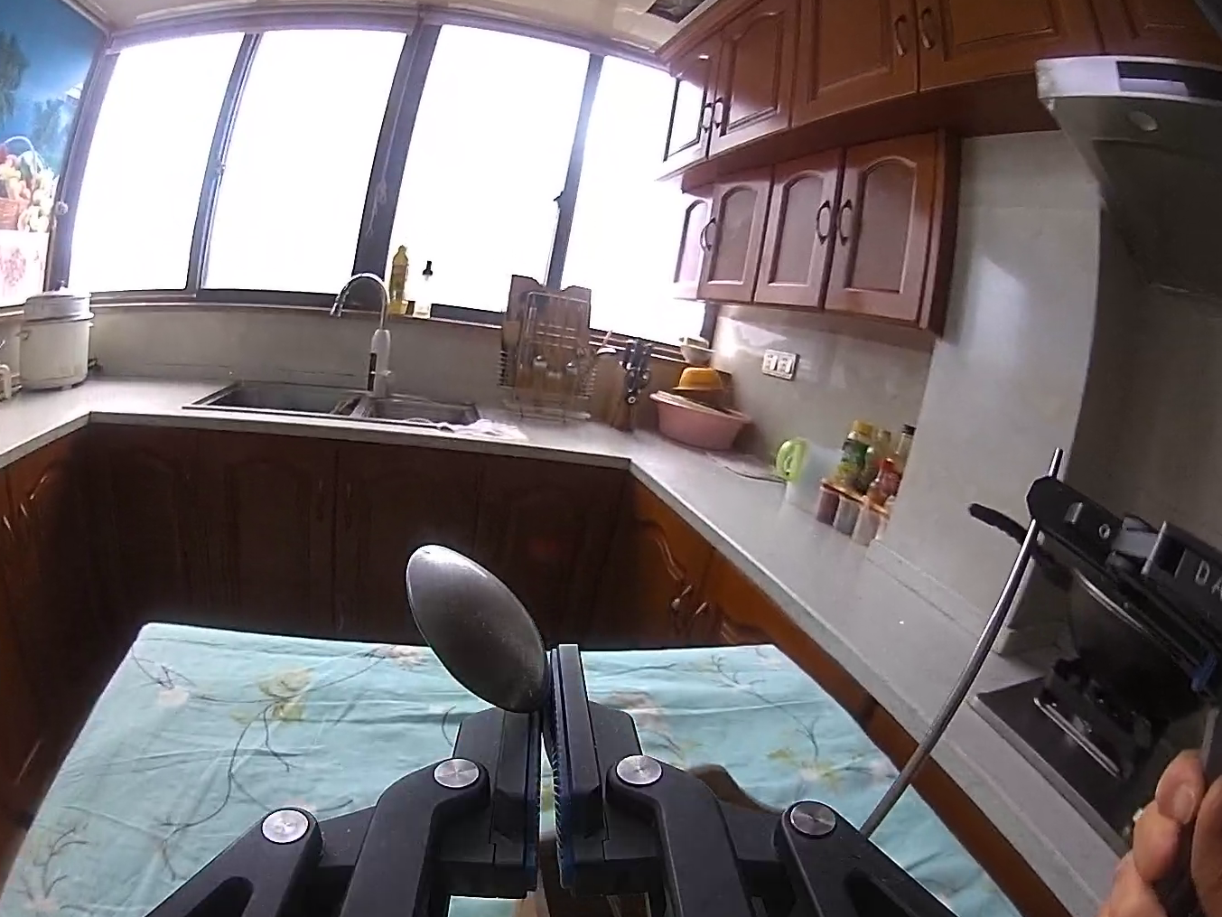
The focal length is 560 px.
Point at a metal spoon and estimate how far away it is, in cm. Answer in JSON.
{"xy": [478, 629], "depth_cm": 9.2}
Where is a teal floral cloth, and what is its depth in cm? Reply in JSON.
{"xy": [211, 731], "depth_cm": 37.2}
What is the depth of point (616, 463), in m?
1.364
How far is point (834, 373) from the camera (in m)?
1.374
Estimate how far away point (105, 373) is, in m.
1.445
